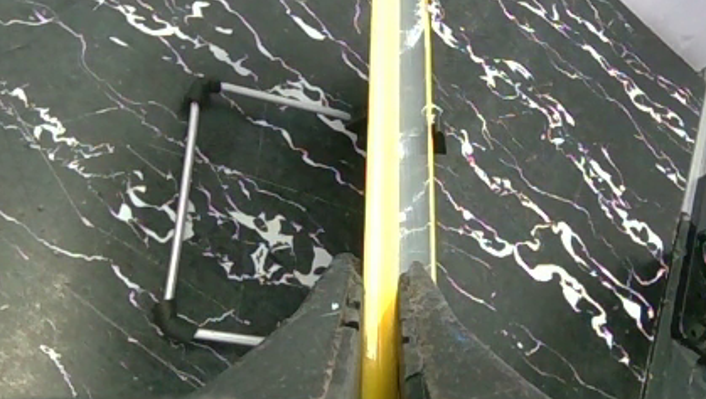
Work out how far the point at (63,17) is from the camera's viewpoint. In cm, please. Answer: 41.1
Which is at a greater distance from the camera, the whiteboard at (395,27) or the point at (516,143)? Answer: point at (516,143)
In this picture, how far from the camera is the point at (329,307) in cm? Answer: 10.8
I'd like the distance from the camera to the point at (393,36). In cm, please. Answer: 15.4
